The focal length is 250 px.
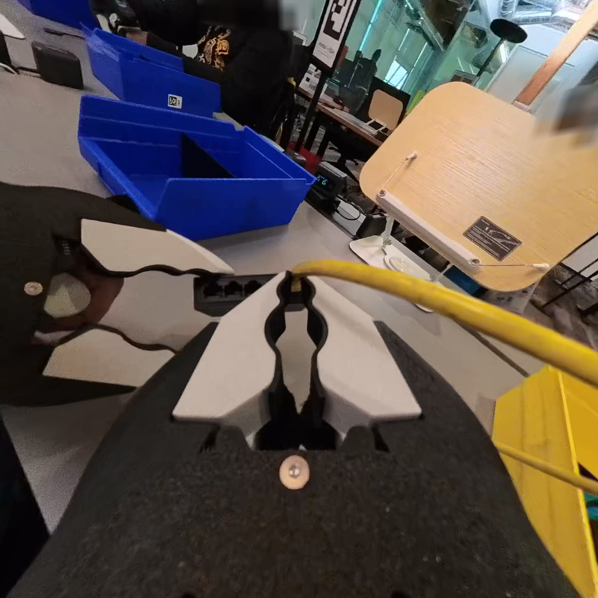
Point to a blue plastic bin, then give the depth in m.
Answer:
(226, 200), 0.349 m

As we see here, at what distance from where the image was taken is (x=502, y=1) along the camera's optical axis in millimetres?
3638

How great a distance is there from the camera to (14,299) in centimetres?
10.9

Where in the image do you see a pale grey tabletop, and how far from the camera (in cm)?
[291,233], 50.2 cm

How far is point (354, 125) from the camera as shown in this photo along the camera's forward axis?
2.241m

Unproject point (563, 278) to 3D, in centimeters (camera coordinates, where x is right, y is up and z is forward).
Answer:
(452.4, 34.9, 429.0)

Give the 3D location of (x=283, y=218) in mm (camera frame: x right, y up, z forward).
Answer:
(-30, 157, 492)

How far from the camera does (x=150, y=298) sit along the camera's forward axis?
11.04 inches

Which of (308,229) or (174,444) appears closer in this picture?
(174,444)

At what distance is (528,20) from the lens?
3.653 metres

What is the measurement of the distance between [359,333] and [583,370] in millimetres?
53

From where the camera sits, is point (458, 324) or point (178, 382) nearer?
point (178, 382)

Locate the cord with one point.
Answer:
(420,292)

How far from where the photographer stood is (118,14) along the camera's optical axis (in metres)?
0.777

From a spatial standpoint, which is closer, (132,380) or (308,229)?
(132,380)

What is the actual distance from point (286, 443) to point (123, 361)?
0.509 ft

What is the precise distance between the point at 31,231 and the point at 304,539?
0.158m

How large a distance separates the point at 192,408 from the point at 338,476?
0.040 meters

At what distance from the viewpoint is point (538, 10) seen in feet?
11.538

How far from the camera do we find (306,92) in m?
2.453
